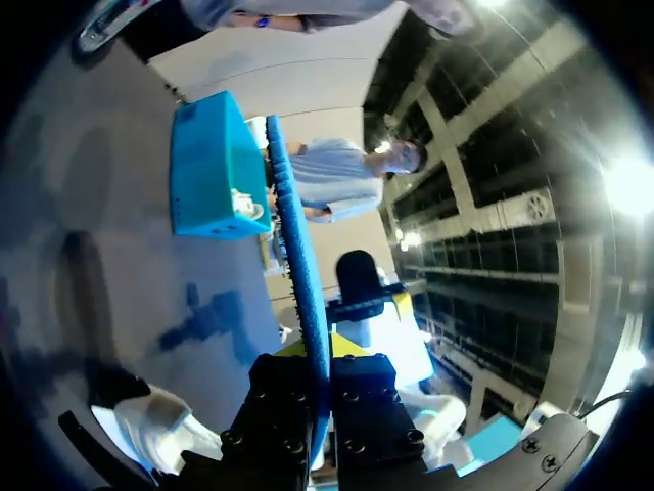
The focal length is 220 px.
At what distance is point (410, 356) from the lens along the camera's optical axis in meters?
1.64

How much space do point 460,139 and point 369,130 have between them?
3094 millimetres

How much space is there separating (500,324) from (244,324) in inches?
192.73

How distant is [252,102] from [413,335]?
2.79m

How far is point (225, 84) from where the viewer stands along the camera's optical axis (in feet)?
4.51

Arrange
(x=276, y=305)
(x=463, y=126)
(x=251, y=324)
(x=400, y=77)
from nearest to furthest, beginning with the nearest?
(x=251, y=324), (x=276, y=305), (x=463, y=126), (x=400, y=77)

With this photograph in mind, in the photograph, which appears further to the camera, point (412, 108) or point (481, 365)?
point (412, 108)

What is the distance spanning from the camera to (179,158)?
1.110ft

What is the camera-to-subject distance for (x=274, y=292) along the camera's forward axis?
2330 millimetres

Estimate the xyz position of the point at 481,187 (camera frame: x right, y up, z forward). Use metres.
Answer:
(2.958, 1.184, 3.172)

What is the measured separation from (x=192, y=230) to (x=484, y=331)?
5462mm

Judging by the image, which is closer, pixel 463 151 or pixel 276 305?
pixel 276 305

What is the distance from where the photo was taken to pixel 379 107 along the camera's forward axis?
5.12 metres

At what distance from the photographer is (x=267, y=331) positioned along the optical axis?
842 millimetres

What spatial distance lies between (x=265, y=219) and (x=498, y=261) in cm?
446.3

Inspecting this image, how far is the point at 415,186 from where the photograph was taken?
17.330 feet

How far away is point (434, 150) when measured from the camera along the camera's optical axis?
159.66 inches

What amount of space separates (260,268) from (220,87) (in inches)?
69.99

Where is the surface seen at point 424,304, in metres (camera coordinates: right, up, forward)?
(3.088, -1.672, 6.073)

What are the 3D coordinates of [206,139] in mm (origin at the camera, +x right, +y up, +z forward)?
(-233, 218, 339)

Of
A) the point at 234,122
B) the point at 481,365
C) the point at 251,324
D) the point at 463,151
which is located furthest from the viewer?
the point at 481,365

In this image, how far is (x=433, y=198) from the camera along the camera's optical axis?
4629 mm

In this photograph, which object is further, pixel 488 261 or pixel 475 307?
pixel 475 307
